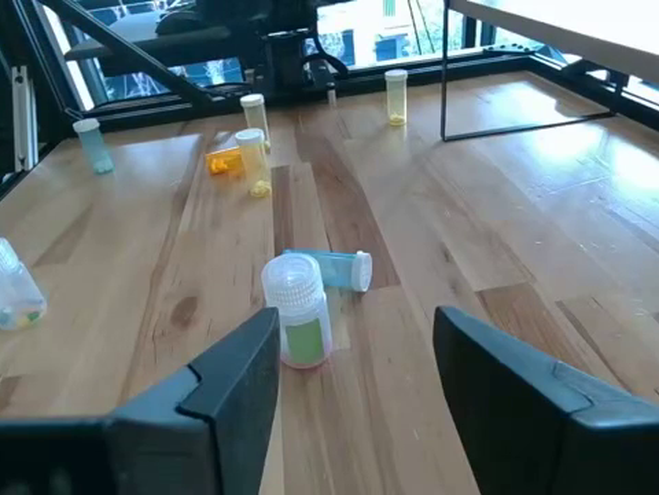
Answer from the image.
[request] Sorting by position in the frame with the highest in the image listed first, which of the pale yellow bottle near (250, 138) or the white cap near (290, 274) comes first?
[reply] the pale yellow bottle
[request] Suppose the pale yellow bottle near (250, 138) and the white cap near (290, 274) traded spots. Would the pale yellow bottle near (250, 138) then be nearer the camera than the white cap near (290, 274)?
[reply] yes
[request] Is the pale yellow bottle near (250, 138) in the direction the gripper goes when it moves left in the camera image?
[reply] yes
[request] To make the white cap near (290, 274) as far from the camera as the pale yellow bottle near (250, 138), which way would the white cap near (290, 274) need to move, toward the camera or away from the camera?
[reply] away from the camera
